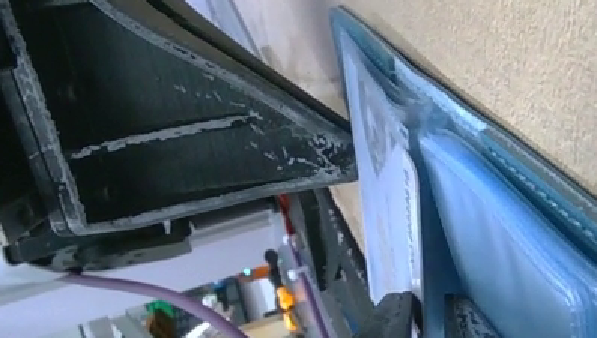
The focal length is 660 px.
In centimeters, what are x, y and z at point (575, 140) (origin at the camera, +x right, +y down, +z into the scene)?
(3.7, -0.4, 8.2)

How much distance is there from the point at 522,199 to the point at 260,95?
4.06 inches

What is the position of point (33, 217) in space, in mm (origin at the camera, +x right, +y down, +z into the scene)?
(-70, 13, 195)

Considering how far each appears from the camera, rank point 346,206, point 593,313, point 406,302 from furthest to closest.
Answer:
point 346,206
point 406,302
point 593,313

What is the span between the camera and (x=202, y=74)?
19.2cm

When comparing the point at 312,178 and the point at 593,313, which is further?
the point at 312,178

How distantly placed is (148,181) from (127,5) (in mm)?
50

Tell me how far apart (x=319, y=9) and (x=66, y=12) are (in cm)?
7.5

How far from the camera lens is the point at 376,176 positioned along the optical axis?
0.168 m

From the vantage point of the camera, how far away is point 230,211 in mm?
420

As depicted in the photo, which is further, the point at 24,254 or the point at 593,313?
the point at 24,254

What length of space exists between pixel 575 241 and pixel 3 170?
0.154m

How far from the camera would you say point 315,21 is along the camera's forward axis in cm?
23.4

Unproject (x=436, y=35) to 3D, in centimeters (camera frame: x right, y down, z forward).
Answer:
(2.6, -2.5, 12.3)

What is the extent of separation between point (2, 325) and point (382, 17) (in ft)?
3.267

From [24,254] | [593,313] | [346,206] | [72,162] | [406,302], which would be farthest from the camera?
[24,254]

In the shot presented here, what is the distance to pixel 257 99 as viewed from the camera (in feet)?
0.626

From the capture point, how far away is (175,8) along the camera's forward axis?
200 millimetres

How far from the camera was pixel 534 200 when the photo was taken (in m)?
0.099

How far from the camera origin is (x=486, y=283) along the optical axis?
0.118m

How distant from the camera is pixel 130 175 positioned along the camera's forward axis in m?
0.201

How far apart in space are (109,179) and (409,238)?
9.5 centimetres

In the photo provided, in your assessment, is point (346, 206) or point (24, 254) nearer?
point (346, 206)
